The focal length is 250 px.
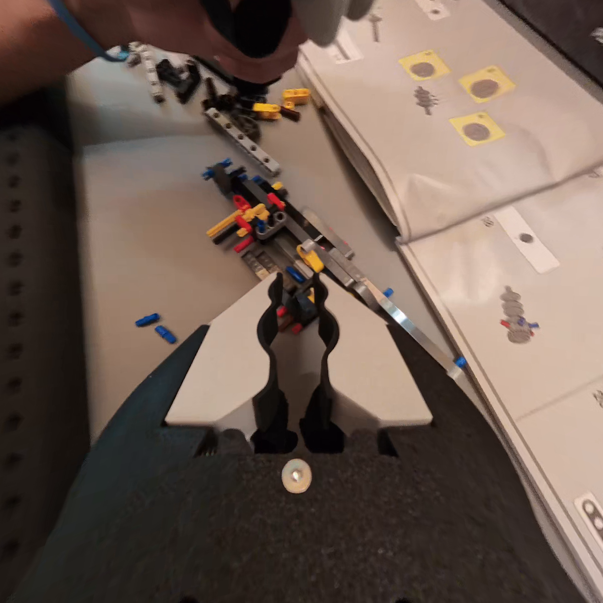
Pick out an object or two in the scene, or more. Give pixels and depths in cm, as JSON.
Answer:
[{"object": "dark block", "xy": [303, 306], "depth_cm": 17.4}, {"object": "booklet", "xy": [457, 163], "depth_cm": 19.2}]

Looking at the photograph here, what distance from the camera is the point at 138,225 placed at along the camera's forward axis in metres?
0.203

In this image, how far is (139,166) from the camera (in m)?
0.216

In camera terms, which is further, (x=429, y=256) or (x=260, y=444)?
(x=429, y=256)

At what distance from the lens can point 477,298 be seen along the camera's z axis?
17.6 centimetres

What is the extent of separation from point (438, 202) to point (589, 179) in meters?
0.124

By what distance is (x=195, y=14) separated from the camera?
12.9 centimetres

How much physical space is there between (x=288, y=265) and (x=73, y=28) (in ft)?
0.603

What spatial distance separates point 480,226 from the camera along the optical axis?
0.189 meters

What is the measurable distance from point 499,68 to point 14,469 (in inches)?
17.99

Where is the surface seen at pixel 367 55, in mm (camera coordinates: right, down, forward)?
(61, -227, 234)

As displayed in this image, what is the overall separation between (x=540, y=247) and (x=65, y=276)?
0.342 m

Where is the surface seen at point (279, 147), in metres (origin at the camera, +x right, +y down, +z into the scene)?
(-0.019, -0.132, 0.217)

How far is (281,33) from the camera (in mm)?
100

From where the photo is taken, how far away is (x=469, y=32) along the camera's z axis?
23.6cm

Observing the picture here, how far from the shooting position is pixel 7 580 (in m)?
0.131

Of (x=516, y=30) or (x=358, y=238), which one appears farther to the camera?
(x=516, y=30)

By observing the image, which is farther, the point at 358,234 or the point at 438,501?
the point at 358,234
